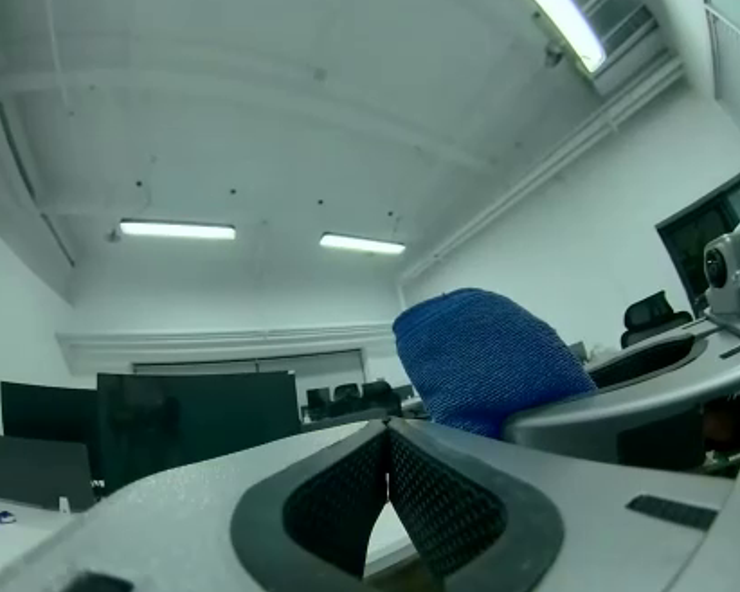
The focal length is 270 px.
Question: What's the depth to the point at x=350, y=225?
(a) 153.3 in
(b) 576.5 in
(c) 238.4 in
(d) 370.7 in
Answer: (a) 153.3 in

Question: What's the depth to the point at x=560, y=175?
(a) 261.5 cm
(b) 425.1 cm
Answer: (a) 261.5 cm

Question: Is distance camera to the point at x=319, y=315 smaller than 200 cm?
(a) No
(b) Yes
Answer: (a) No

